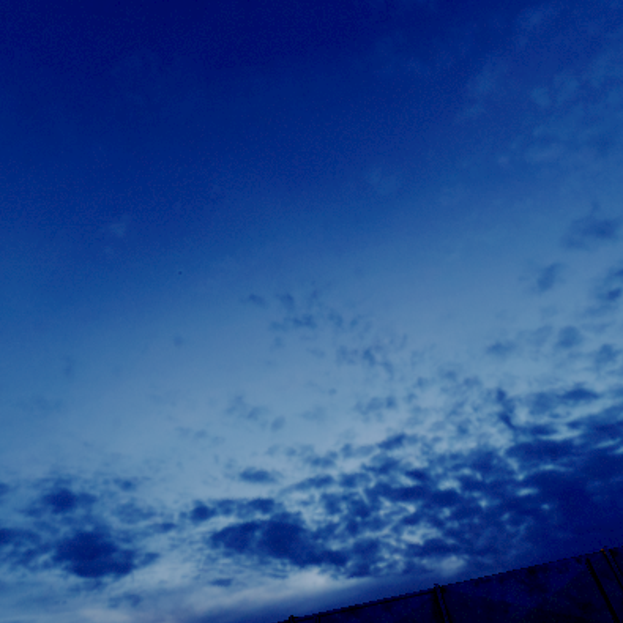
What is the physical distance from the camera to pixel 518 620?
10.5 ft

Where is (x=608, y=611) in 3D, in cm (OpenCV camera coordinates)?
(160, 163, 311)

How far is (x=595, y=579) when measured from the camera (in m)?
3.19

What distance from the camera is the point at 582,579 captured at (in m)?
3.22

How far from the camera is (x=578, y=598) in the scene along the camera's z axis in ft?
10.4

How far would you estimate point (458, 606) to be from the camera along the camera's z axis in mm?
3344

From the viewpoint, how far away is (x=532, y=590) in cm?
327

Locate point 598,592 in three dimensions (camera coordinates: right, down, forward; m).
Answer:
(1.59, 1.56, 3.17)

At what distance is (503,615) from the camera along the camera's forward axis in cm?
325

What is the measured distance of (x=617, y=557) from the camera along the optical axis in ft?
10.6

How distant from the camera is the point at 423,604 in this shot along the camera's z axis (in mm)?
3406
